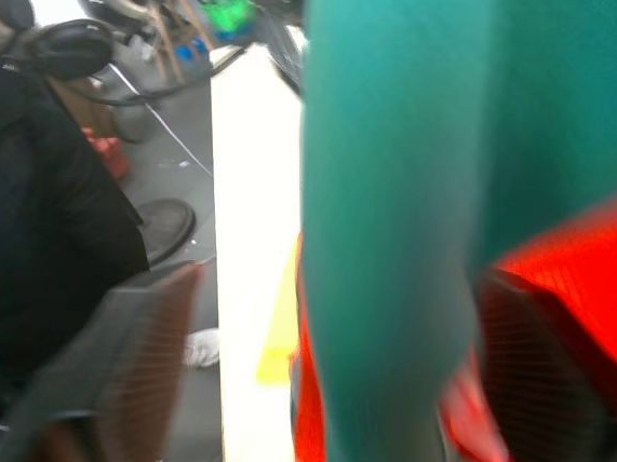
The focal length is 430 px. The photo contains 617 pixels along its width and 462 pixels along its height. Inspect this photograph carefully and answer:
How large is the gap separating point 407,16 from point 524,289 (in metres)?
0.052

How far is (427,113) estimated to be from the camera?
2.86 inches

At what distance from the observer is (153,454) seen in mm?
72

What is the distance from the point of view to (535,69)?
89mm

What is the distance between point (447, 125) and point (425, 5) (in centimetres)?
2.0

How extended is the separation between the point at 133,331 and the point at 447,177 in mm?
60

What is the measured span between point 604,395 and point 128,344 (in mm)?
69

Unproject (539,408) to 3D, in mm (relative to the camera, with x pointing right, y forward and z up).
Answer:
(38, 70, -29)

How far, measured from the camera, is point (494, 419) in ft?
0.271

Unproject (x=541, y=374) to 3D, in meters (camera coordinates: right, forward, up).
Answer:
(0.038, 0.069, -0.023)

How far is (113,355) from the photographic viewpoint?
0.203 ft

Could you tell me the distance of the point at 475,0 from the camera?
7.4 centimetres

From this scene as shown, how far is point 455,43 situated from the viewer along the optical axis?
0.237 feet

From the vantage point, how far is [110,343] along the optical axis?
0.209 feet

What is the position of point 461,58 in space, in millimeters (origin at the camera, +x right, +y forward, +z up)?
(26, 74, 30)

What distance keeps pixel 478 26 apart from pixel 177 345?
80mm

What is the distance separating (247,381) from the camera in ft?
0.765

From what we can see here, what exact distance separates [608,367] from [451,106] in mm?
48
